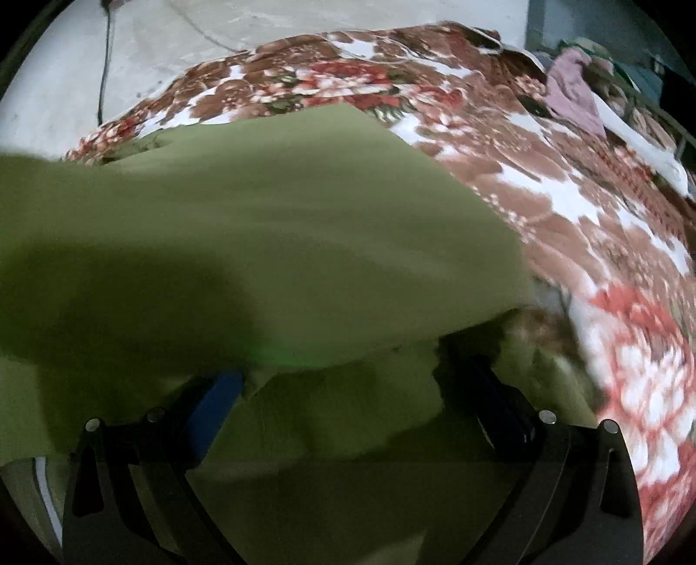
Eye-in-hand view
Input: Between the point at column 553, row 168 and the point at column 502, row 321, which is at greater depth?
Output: The point at column 553, row 168.
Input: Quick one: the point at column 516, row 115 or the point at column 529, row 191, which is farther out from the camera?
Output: The point at column 516, row 115.
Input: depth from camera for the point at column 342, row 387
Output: 0.105 m.
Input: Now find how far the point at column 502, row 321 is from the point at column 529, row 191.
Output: 0.154 m.
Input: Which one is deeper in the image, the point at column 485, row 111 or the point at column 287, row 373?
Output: The point at column 485, row 111.
